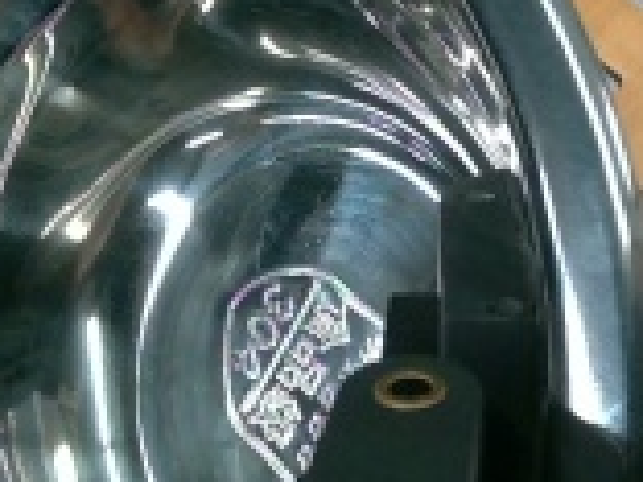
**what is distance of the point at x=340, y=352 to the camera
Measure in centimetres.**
14.4 centimetres

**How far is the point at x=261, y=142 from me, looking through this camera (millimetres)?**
163 millimetres

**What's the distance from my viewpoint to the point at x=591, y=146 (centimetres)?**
7.4 centimetres

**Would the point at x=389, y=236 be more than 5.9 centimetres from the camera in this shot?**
Yes

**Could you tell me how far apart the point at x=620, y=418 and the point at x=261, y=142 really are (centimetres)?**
10.4 centimetres

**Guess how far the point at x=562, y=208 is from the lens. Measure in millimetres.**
74 millimetres

